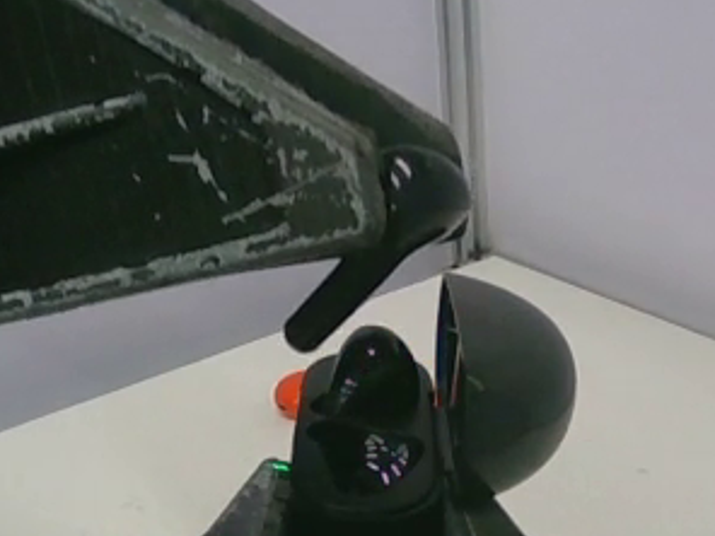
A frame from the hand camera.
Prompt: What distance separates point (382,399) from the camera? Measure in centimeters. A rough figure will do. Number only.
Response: 14

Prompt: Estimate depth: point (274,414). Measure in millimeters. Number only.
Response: 687

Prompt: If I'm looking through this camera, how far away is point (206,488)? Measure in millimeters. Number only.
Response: 604

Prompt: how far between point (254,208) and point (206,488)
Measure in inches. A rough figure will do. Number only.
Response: 20

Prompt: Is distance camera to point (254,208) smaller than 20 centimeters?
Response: Yep.

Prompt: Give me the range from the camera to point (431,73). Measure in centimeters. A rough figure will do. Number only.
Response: 93

